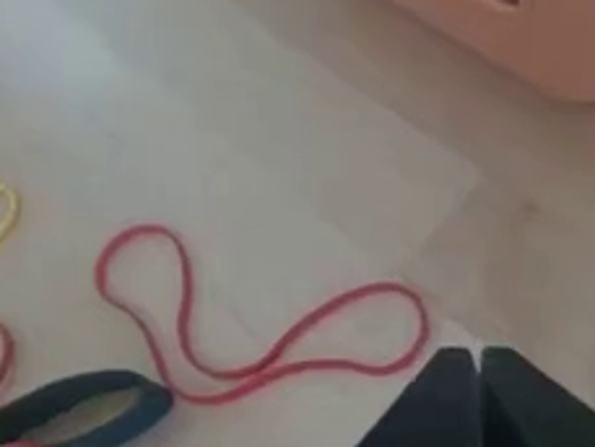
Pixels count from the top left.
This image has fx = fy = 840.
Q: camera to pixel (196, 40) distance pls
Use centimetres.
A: approx. 36.7 centimetres
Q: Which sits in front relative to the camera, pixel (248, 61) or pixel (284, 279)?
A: pixel (284, 279)
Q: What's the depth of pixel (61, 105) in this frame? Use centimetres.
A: approx. 37.1 centimetres
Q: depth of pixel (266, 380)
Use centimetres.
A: approx. 27.3 centimetres
